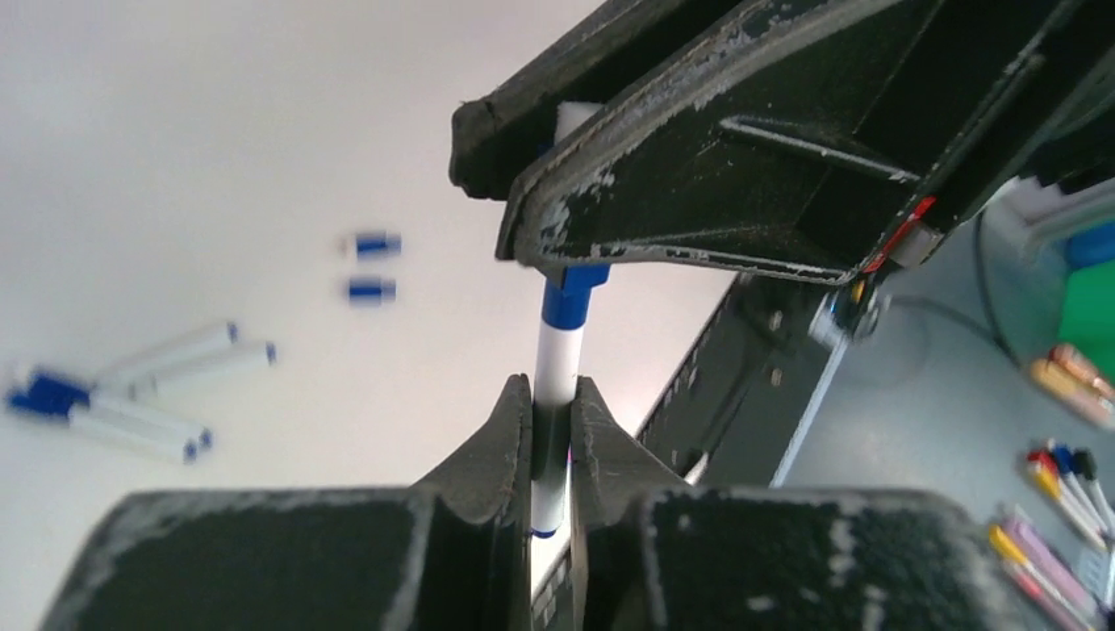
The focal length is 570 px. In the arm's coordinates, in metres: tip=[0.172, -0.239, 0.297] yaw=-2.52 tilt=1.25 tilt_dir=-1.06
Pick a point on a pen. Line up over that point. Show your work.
Pen: pixel (559, 352)
Where the gripper would land: (434, 472)
Offset right in the picture ≈ -0.009 m (measured in the arm's xy plane; from this camera angle, the point appears right of the landing spot)
Offset up in the picture ≈ -0.001 m
Picture right, in the arm's axes = (cos(yaw), sin(yaw)) = (cos(-2.52), sin(-2.52)) = (-0.813, -0.582)
Picture up, in the arm's axes = (-sin(yaw), cos(yaw)) = (0.582, -0.813)
Move = offset right × picture right + offset up × picture up = -0.009 × (-0.813, -0.582) + (-0.001) × (0.582, -0.813) = (0.007, 0.006) m
New position = tip + move = (0.172, -0.239) + (0.007, 0.006) = (0.179, -0.233) m
Distance to move = √(0.007² + 0.006²) = 0.009 m
Lined up before the move (within 0.02 m)? 0.009 < 0.02, so yes
